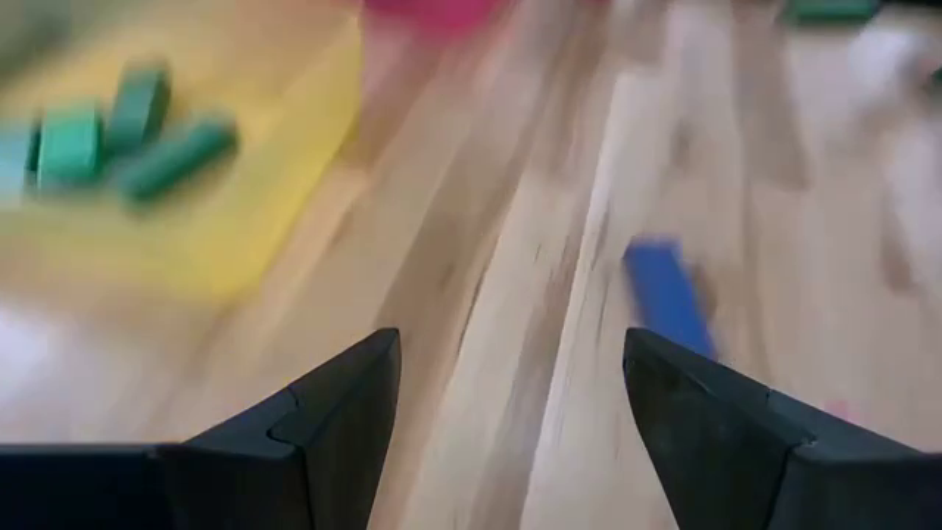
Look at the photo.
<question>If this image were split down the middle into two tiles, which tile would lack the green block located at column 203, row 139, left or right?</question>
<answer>Right.</answer>
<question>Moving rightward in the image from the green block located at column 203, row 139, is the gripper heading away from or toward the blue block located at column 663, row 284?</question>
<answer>Toward.</answer>
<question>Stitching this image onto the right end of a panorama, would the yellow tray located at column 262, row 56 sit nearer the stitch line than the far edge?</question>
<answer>Yes.</answer>
